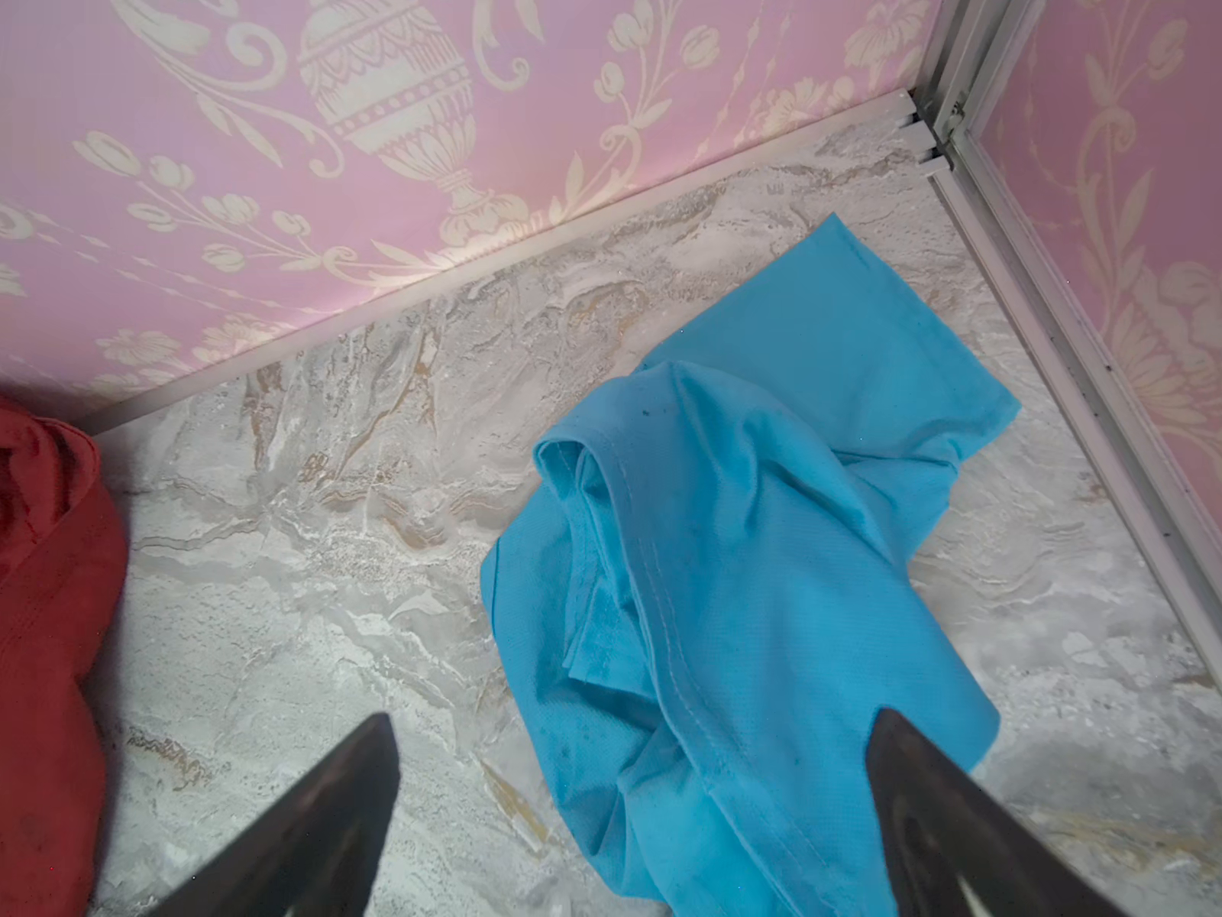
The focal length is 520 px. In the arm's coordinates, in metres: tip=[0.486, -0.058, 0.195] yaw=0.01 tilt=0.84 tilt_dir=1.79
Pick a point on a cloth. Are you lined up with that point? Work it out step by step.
Cloth: pixel (712, 625)
Where the gripper would land if lowered straight down: (680, 696)
Gap right in the picture ≈ 0.011 m
Gap up in the picture ≈ 0.022 m
Picture right, in the arm's axes = (cos(yaw), sin(yaw)) = (cos(0.01), sin(0.01)) = (1.000, 0.010)
Picture up, in the arm's axes = (-sin(yaw), cos(yaw)) = (-0.010, 1.000)
Move = gap right × picture right + gap up × picture up = 0.011 × (1.000, 0.010) + 0.022 × (-0.010, 1.000) = (0.011, 0.022) m
Goal = tip + move = (0.486, -0.058) + (0.011, 0.022) = (0.497, -0.036) m
Distance to move = √(0.011² + 0.022²) = 0.025 m
Lined up (within 0.02 m)? 0.025 ≥ 0.02, so no
